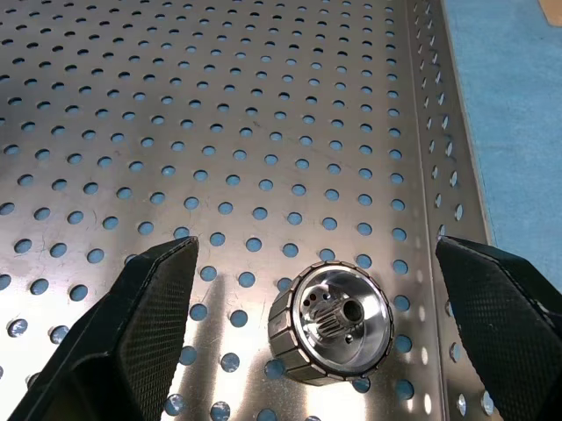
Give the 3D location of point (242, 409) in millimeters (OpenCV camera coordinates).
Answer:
(-11, 70, 120)

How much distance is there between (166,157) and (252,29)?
11.4 centimetres

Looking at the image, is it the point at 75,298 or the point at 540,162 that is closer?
the point at 75,298

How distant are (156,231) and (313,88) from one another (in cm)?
11.9

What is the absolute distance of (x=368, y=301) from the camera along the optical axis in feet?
0.378

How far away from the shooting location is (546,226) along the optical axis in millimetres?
153

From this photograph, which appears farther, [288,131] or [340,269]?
[288,131]

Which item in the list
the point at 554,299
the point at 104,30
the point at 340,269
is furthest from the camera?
the point at 104,30

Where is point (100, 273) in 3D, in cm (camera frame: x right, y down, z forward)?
(-7.0, 2.5, 13.9)

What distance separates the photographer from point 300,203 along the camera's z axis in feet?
0.527

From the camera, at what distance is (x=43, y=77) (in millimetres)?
191

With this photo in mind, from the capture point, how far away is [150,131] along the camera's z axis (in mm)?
176

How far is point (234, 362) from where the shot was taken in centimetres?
12.7

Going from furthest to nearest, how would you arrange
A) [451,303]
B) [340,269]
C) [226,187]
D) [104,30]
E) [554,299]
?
[104,30] → [226,187] → [340,269] → [451,303] → [554,299]

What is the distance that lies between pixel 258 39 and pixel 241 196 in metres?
0.116

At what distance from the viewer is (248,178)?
0.165 meters

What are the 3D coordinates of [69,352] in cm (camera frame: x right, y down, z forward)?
(-3.4, 2.4, 5.7)

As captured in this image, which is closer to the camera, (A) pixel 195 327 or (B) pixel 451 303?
(B) pixel 451 303

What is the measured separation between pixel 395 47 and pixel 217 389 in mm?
218

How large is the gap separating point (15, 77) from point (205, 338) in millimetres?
178

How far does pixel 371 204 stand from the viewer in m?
0.163

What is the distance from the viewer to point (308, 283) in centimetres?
11.6

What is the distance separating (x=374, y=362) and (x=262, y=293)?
51 millimetres
